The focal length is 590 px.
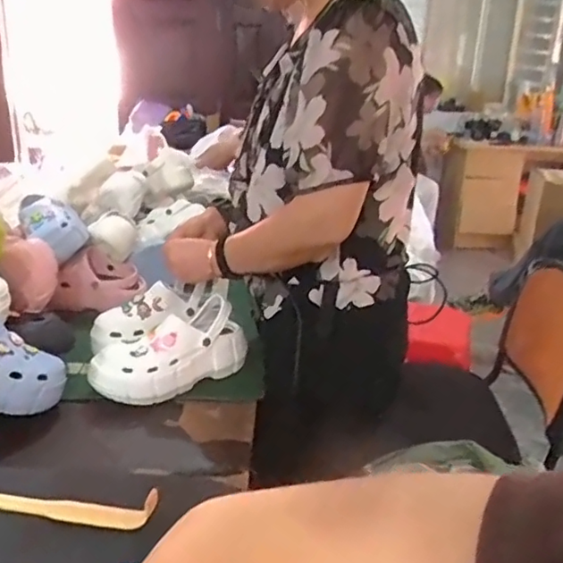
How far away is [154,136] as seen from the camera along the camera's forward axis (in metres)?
2.215

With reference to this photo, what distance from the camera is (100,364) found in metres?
0.923

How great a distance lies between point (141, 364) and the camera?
3.074 feet

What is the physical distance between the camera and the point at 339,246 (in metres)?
0.882

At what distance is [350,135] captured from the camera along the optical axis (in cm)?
76.8

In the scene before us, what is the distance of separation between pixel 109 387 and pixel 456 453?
1.970 ft

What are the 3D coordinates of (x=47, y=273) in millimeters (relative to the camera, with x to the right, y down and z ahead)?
(-407, -15, 1029)

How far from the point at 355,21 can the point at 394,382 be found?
1.798 ft

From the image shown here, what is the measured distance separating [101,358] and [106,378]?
0.105 feet

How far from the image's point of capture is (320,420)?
103.6 cm

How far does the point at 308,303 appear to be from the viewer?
927mm

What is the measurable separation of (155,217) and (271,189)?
641 millimetres

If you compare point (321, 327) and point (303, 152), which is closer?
point (303, 152)

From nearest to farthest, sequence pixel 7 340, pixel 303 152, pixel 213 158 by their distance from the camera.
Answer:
pixel 303 152, pixel 7 340, pixel 213 158

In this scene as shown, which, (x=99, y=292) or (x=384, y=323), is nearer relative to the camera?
(x=384, y=323)

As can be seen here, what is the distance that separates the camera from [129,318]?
1067 mm

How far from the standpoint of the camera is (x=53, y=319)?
1033 millimetres

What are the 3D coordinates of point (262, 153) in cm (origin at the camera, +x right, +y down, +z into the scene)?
(-3.0, -19.8, 91.4)

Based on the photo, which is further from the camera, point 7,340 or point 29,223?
point 29,223

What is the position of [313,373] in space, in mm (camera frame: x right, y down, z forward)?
(53, 154, 981)

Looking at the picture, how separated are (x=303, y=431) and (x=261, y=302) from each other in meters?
0.250

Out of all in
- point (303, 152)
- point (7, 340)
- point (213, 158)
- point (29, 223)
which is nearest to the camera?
point (303, 152)

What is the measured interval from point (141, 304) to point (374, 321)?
16.84 inches
